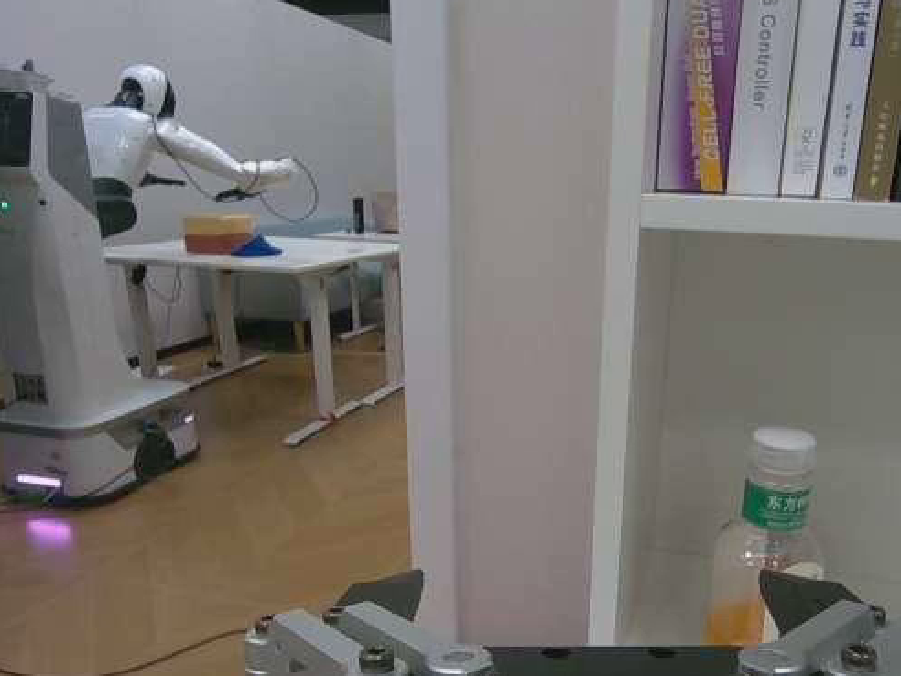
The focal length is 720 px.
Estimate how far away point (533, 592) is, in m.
0.79
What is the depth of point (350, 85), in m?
4.64
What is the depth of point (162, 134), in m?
2.48
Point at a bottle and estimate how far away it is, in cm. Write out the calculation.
Position in the image: (770, 537)
Endpoints: (721, 533), (814, 541)
Span in pixels = √((814 - 721)² + (541 - 533)²) = 93 px
Actual span ≈ 5.8 cm
Distance = focal length × actual span / span in pixels = 720 × 5.8 / 93 = 44.9 cm
